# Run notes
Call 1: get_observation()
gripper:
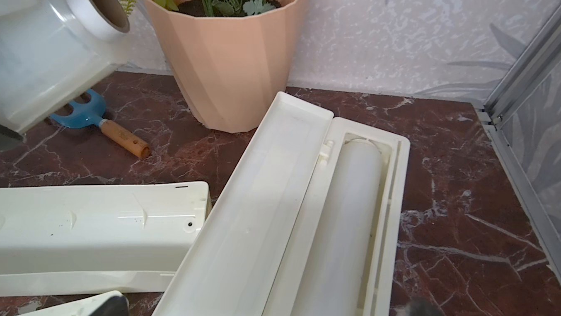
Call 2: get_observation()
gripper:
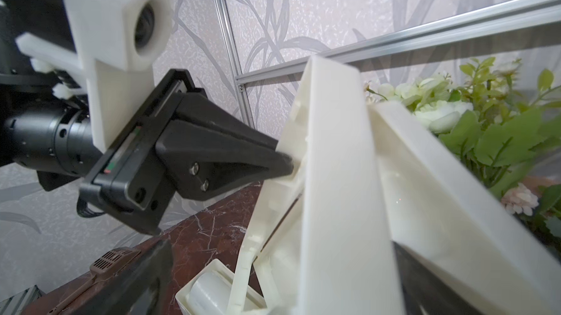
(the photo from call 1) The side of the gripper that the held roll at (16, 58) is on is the left.
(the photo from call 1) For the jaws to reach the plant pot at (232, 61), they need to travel 3.9 centimetres to the left, 3.0 centimetres up and 25.6 centimetres forward.
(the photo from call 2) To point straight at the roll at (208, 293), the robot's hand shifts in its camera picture down.
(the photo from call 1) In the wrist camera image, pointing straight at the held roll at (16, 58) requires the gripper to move up.
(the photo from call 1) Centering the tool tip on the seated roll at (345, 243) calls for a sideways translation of 7.5 centimetres to the right.
